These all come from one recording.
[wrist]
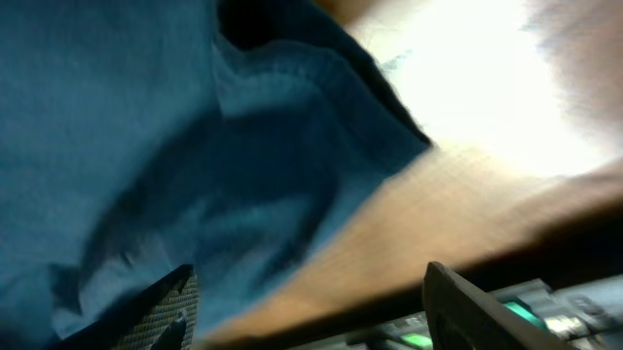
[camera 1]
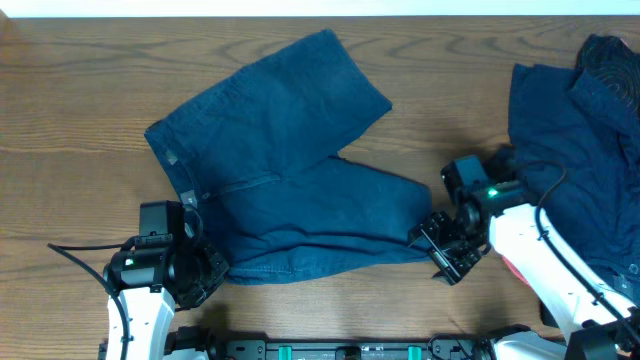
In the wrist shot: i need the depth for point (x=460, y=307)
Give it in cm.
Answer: 7.2
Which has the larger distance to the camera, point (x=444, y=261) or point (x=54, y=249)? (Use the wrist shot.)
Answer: point (x=54, y=249)
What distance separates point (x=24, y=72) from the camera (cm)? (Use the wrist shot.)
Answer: 11.9
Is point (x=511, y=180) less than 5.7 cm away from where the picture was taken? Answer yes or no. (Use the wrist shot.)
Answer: No
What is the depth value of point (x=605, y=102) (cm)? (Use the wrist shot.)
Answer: 10.3
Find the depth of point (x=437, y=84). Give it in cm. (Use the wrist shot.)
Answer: 10.5
